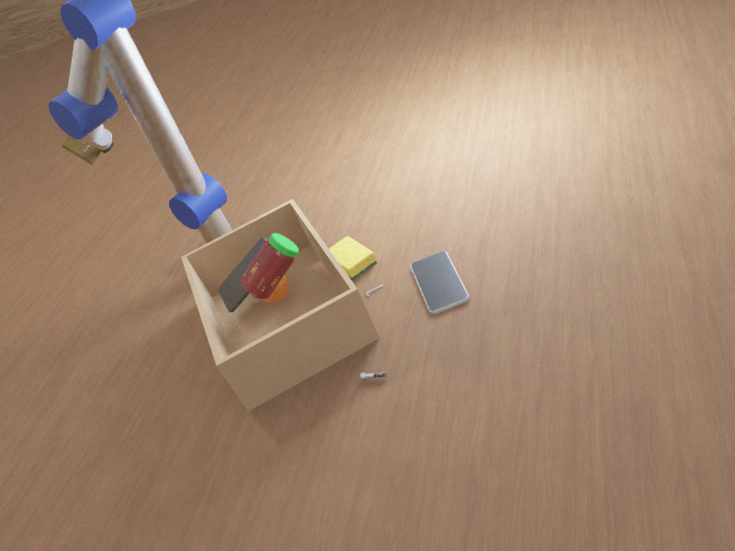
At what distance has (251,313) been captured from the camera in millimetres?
1348

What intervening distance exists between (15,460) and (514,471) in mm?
931

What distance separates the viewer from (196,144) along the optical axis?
83.73 inches

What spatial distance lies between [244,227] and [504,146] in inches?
24.23

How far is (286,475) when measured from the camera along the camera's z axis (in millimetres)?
1015

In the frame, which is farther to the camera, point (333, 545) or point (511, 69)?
point (511, 69)

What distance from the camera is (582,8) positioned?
1948 millimetres

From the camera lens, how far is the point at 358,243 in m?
1.362

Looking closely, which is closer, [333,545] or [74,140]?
[333,545]

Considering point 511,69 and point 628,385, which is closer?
point 628,385

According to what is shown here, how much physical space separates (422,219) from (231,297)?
16.73 inches

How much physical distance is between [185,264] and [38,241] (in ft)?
2.845

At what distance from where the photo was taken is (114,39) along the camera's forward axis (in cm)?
116.0

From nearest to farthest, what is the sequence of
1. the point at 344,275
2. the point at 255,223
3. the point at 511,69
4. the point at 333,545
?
the point at 333,545
the point at 344,275
the point at 255,223
the point at 511,69

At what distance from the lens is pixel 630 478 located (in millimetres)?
835

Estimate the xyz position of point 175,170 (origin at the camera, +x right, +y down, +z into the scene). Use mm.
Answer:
(-383, -210, 1331)

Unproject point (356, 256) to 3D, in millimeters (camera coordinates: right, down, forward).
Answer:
(-21, -38, 1331)

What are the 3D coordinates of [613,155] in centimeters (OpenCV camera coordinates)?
(50.1, -24.4, 135.7)

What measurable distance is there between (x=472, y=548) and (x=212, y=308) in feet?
2.411

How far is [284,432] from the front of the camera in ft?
3.545

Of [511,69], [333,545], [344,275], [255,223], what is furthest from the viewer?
[511,69]

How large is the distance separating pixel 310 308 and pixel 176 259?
0.484 meters

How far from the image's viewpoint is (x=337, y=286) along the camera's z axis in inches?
52.11
